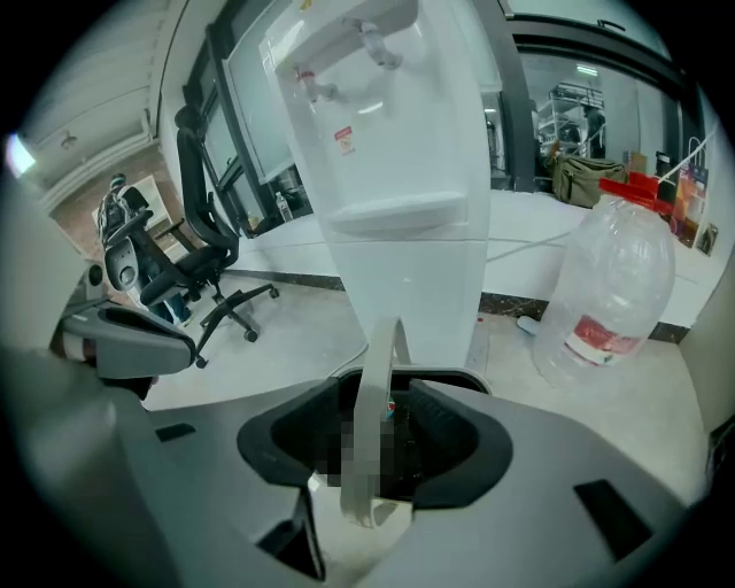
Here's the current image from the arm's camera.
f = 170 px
Query: Judging from the image, how far is point column 407, row 316 from point column 407, row 200 (centimeters)? Return JSON.
Result: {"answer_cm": 23.0}
Query: Any idea how far point column 434, row 257 is from point column 291, row 163 (centimeters)? Return JSON.
Result: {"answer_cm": 125.6}
Query: Guess how far point column 407, row 200 is from the lens. [centimeters] Return JSON.
Result: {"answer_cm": 22.0}
Query: Depth difference? point column 244, row 314 vs. point column 319, row 151. [centimeters] Return JSON.
Result: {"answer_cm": 80.7}
